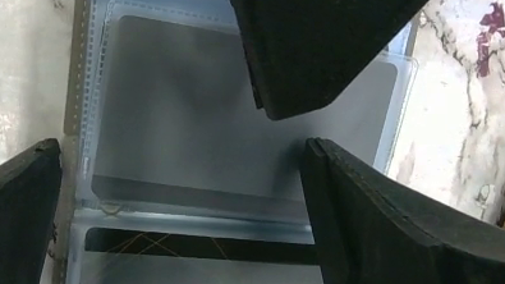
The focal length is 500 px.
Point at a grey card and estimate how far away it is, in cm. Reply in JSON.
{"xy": [186, 137], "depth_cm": 14.7}
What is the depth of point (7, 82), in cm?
15.1
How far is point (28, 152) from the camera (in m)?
0.135
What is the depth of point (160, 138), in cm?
14.6
